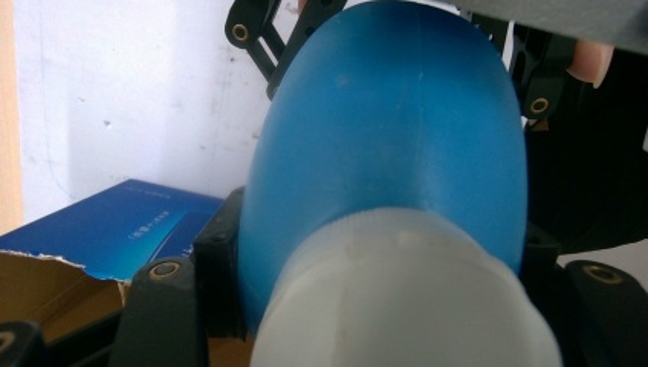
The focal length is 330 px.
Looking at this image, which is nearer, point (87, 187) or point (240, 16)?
point (240, 16)

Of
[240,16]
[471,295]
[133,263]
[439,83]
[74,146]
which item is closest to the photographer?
[471,295]

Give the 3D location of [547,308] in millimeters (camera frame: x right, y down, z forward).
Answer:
(58, 32, 84)

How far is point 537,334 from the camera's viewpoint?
0.053 meters

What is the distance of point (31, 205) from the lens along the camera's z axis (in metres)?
0.380

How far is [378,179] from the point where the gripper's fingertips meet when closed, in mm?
40

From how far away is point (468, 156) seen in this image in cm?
7.7

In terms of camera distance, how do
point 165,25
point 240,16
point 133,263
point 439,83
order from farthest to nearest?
point 165,25 → point 133,263 → point 240,16 → point 439,83

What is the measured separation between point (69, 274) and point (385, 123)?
1.159ft

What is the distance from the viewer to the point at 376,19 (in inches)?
3.48

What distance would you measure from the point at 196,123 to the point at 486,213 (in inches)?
12.57

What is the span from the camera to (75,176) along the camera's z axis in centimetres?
36.6

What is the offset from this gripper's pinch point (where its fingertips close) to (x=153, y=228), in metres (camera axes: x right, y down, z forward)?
(-0.153, 0.031, 0.164)

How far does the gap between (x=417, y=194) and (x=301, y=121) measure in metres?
0.033

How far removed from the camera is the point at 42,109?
0.343 metres

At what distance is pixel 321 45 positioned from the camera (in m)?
0.089

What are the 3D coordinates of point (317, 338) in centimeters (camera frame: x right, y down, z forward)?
(-0.1, 2.5, 5.3)

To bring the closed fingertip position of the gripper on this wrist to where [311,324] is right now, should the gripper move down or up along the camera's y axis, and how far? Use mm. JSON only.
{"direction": "down", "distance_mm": 17}

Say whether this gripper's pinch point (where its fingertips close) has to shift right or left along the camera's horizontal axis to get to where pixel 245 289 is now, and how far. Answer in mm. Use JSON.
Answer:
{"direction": "left", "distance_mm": 32}

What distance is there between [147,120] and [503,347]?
1.213 ft

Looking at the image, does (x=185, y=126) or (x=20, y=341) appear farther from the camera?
(x=185, y=126)

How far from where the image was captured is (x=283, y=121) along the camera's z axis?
8.5 cm

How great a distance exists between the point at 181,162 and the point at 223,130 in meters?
0.061

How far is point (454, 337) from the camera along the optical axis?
5.1 cm

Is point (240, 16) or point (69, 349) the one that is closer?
point (69, 349)

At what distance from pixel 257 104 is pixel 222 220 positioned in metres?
0.250

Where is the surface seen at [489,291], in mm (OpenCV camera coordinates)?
(28, 18, 55)
